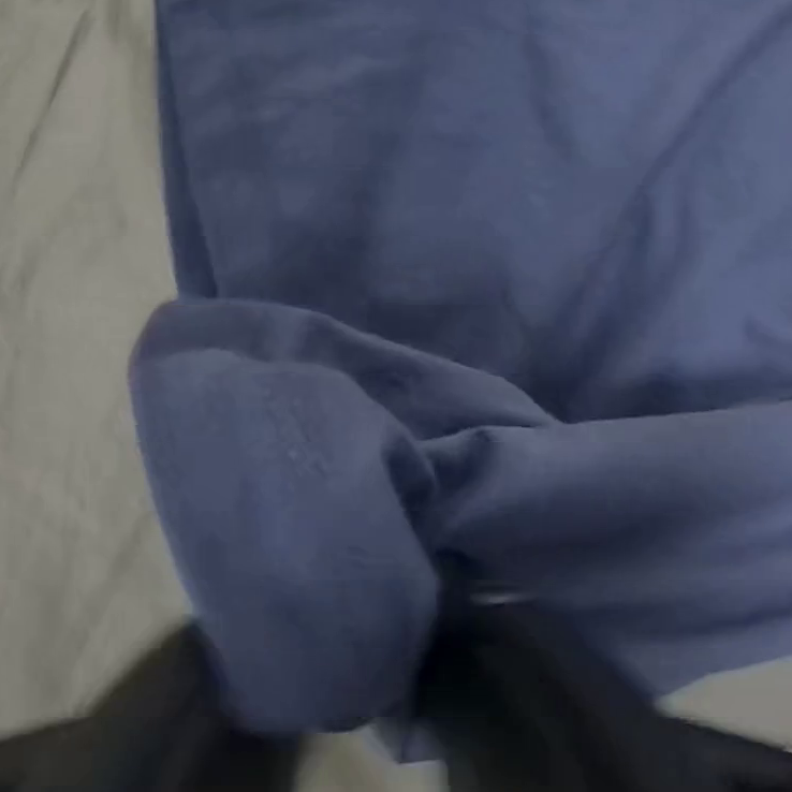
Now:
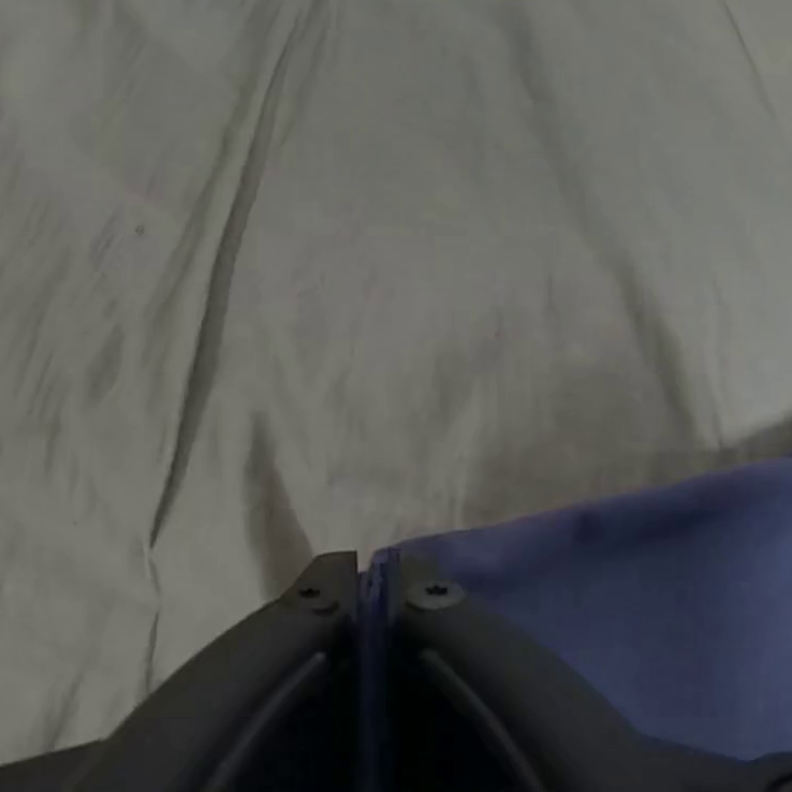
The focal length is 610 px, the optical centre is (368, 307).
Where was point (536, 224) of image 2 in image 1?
out of view
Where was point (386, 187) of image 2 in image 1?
out of view
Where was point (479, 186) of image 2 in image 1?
out of view
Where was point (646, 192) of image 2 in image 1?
out of view
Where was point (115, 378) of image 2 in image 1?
out of view
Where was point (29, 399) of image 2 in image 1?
out of view
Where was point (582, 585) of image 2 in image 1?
out of view
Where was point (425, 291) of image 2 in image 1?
out of view
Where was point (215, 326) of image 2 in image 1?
out of view
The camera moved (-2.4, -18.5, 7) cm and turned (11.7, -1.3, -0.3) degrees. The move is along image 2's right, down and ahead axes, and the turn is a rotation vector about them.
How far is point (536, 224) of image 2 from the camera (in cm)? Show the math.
Match in image 1: out of view, so can't triangulate
Depth ≈ 23.2 cm
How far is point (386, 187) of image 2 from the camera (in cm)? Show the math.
Match in image 1: out of view, so can't triangulate
Depth ≈ 23.4 cm
